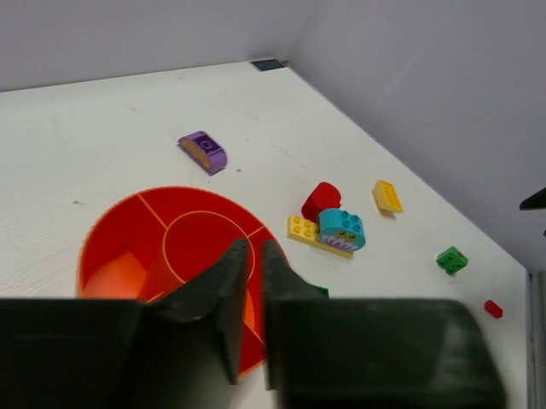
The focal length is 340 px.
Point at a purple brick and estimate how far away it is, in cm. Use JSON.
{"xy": [206, 151], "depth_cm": 43.1}
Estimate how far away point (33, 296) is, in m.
0.260
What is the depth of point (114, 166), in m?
0.373
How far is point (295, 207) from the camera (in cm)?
46.9
